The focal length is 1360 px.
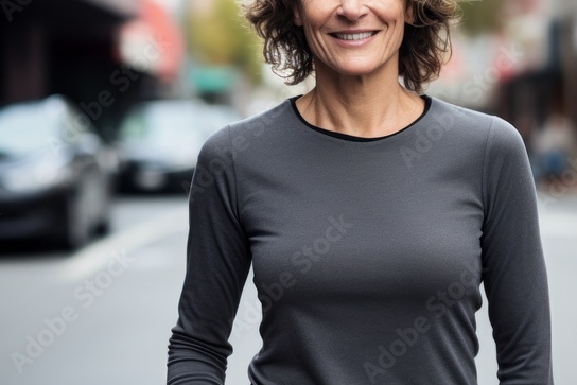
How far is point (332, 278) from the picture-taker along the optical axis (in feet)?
7.49

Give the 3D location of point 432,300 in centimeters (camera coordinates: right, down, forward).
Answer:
(24, 18, 229)

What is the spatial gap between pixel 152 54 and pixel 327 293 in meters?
31.1

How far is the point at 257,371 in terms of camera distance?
2.40m

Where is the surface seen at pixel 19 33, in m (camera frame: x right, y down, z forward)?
(-6.14, -3.64, 31.31)

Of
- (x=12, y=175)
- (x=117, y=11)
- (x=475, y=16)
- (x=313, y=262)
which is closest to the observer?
(x=313, y=262)

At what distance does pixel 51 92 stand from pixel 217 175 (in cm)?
3857

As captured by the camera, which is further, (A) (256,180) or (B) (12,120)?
(B) (12,120)

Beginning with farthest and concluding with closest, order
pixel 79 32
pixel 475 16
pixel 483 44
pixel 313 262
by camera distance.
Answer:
pixel 483 44 > pixel 475 16 > pixel 79 32 > pixel 313 262

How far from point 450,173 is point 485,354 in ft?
20.3

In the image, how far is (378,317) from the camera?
2.29 meters

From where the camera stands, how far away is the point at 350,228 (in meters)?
2.31

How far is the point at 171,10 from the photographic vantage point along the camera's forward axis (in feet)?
188

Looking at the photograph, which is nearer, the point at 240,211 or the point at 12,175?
the point at 240,211

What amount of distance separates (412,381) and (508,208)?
0.34 meters

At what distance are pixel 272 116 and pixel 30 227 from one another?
38.5 feet

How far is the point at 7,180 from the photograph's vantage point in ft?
45.6

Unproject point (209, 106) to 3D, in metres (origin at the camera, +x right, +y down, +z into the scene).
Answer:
(-2.04, -2.22, 35.30)

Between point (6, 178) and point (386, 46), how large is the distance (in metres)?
11.9

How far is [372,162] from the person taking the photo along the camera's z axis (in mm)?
2355

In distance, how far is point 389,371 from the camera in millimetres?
2294

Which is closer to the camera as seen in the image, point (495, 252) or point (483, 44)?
point (495, 252)

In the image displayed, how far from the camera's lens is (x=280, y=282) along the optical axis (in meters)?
2.32
